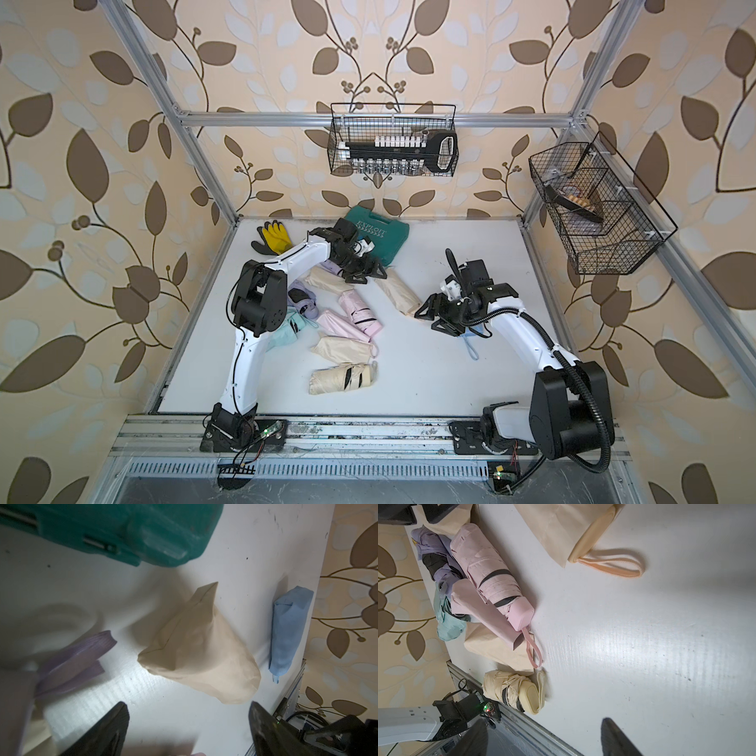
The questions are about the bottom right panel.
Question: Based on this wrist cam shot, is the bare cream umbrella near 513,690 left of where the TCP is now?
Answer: Yep

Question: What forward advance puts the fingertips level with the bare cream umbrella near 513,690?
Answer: Approximately 16cm.

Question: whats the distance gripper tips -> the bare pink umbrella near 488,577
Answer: About 20cm from the bare pink umbrella near 488,577.

